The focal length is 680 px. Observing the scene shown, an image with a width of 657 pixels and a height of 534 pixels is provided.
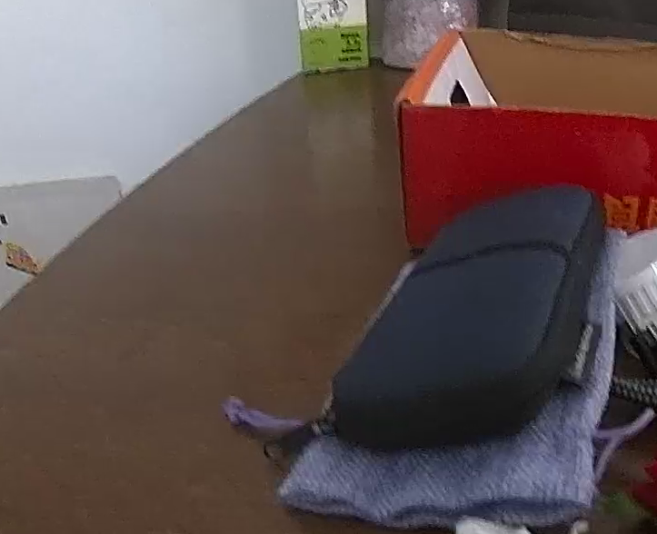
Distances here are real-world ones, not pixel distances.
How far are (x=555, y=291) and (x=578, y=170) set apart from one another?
104mm

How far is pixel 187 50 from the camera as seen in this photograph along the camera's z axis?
0.886 metres

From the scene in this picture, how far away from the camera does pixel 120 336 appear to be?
293 mm

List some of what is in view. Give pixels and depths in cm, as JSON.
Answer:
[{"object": "black pouch", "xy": [473, 321], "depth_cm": 19.1}, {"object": "purple bag", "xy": [455, 466], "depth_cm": 17.3}]

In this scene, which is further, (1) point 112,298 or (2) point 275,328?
(1) point 112,298

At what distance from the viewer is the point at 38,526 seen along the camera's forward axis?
0.650ft

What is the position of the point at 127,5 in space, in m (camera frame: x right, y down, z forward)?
(-0.293, -0.371, 0.879)

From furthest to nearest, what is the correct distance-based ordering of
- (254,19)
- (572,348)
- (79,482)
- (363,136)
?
(254,19)
(363,136)
(79,482)
(572,348)

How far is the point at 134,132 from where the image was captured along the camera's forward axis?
3.184 ft

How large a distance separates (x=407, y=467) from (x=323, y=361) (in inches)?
3.04

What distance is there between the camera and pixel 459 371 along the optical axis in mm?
175

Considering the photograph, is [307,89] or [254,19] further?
[254,19]

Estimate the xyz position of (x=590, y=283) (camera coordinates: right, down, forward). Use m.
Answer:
(0.086, 0.004, 0.212)

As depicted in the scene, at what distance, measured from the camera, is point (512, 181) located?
0.287 meters

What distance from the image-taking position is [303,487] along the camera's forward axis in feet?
0.607

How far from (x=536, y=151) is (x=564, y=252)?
0.080 meters

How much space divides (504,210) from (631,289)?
0.062m

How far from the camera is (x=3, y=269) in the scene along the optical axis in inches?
46.82
